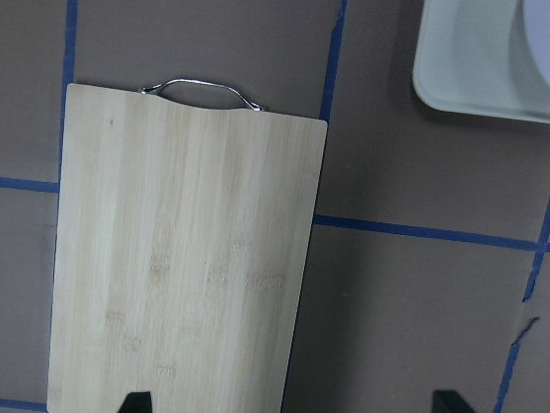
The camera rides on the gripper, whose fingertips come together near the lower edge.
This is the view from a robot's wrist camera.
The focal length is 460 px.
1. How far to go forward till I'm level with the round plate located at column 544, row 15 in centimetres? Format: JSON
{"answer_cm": 28.8}
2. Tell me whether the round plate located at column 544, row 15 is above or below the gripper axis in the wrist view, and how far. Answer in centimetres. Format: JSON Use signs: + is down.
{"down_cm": -23.2}
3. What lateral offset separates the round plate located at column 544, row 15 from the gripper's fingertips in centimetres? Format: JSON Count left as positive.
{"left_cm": -25.4}
